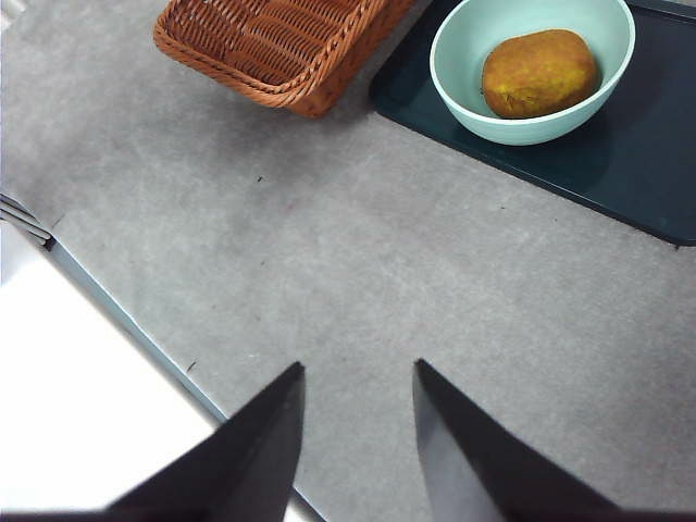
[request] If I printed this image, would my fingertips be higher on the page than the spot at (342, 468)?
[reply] yes
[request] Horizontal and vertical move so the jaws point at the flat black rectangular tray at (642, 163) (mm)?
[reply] right by 180 millimetres, up by 16 millimetres
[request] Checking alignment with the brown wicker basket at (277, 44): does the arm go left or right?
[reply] left
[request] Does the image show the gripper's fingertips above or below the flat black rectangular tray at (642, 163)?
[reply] below
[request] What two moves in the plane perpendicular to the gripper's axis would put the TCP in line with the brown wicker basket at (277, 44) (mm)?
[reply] left by 72 millimetres, up by 93 millimetres
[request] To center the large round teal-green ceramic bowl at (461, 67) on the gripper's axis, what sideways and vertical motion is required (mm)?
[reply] right by 75 millimetres, up by 73 millimetres
